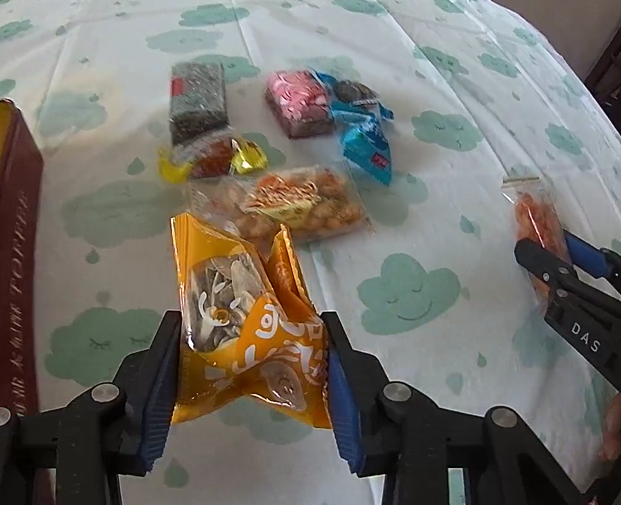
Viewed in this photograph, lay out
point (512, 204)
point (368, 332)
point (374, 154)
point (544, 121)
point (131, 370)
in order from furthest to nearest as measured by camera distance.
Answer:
point (544, 121), point (512, 204), point (374, 154), point (368, 332), point (131, 370)

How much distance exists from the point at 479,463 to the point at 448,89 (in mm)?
331

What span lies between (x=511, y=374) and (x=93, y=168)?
286mm

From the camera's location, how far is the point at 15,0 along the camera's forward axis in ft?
0.924

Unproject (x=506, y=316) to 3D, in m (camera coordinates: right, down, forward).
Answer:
(0.127, 0.042, 0.214)

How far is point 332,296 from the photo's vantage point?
19.5 centimetres

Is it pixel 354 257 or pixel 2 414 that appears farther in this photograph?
pixel 354 257

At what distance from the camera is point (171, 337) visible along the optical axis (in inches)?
3.66

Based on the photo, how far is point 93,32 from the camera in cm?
26.3

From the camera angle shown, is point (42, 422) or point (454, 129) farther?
point (454, 129)

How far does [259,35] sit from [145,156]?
172 millimetres

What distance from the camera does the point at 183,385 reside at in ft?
0.311

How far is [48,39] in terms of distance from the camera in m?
0.249

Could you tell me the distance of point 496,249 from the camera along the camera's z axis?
0.236 m

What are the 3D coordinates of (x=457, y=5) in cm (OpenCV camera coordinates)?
(24.6, -37.0, 45.5)

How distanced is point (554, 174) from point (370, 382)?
0.325 metres

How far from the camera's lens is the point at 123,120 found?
0.220m

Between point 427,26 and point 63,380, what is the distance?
1.602 feet

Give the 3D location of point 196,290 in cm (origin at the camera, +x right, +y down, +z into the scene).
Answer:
(-3.2, 1.1, 10.2)

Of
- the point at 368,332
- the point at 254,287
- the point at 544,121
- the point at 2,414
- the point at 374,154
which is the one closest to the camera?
the point at 2,414

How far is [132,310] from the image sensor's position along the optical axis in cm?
16.8

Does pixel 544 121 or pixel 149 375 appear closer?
pixel 149 375

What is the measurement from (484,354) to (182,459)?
0.171 meters
